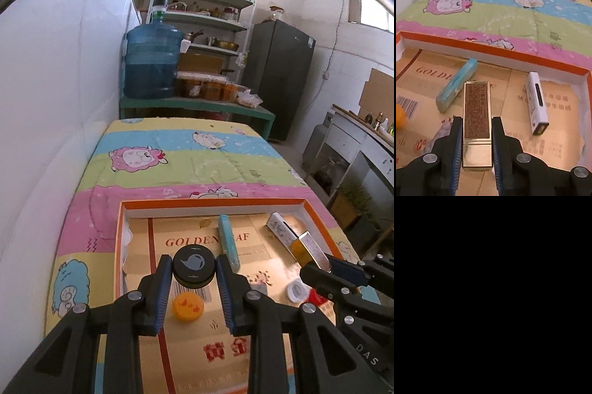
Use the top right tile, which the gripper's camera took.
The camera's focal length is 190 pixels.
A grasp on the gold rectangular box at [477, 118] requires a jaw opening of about 2 centimetres.
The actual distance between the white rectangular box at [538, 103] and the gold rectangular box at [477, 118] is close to 10 centimetres.
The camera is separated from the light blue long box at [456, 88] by 21 centimetres.
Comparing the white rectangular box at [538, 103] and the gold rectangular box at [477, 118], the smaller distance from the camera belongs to the gold rectangular box.
